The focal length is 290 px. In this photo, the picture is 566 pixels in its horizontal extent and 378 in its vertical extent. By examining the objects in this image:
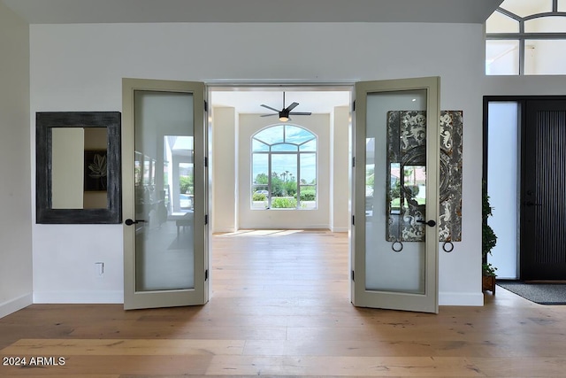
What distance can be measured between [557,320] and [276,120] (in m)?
7.02

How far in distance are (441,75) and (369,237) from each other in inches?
75.1

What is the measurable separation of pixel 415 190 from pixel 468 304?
1349mm

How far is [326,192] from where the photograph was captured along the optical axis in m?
8.39

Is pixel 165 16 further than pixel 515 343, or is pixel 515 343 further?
pixel 165 16

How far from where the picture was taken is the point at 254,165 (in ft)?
28.0

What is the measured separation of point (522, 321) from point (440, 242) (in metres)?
0.95

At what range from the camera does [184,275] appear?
123 inches

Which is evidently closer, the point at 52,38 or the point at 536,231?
the point at 52,38

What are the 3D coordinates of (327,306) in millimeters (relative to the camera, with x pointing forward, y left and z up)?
(3012, -470, -1238)

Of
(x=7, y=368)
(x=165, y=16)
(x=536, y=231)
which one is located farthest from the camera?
(x=536, y=231)

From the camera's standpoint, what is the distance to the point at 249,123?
27.3ft

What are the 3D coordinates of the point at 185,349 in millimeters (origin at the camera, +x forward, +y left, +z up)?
(2232, 763, -1249)

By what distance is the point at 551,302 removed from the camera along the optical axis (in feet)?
10.2

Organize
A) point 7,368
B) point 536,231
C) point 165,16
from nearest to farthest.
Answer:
point 7,368 < point 165,16 < point 536,231

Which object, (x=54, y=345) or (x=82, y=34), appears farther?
(x=82, y=34)

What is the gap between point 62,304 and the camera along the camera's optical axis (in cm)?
308

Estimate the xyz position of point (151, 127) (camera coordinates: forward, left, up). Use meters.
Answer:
(3.06, 1.41, 0.66)

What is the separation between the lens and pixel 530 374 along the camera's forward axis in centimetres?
193

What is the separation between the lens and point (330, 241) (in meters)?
6.48

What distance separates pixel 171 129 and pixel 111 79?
2.80 ft

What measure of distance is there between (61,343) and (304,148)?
23.4 ft

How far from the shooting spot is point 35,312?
288 centimetres
